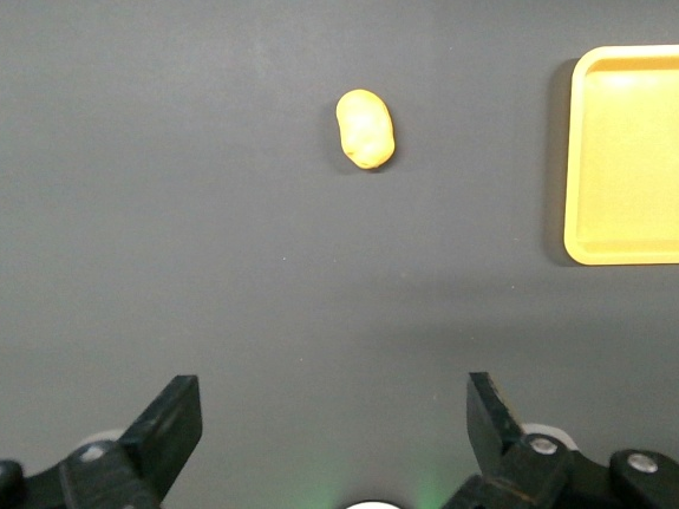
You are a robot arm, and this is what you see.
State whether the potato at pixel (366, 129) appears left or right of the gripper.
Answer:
right
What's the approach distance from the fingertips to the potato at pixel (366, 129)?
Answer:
38.0 cm
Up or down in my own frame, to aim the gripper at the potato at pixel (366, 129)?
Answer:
up
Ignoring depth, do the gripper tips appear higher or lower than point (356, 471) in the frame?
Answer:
higher
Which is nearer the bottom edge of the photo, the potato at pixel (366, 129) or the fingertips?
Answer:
the fingertips
